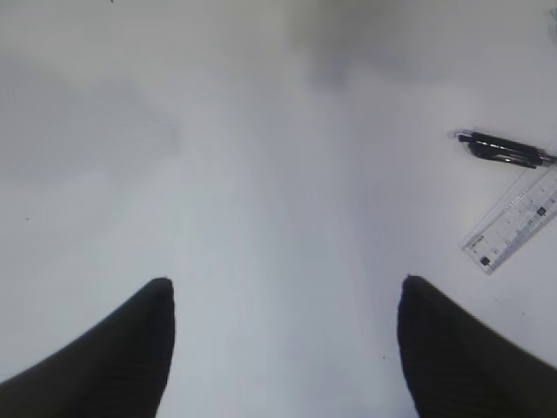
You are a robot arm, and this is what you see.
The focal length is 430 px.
The pen lies roughly 23.3 centimeters from the fingertips.
